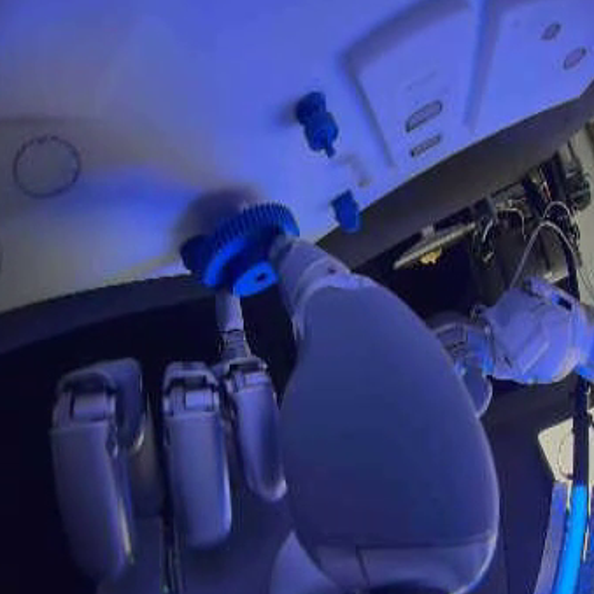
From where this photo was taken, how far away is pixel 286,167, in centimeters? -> 12.5 cm
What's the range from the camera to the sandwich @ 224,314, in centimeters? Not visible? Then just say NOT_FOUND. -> NOT_FOUND
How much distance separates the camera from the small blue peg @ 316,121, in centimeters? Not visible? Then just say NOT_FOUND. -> 8.8 cm
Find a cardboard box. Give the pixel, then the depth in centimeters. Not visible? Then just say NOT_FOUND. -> NOT_FOUND
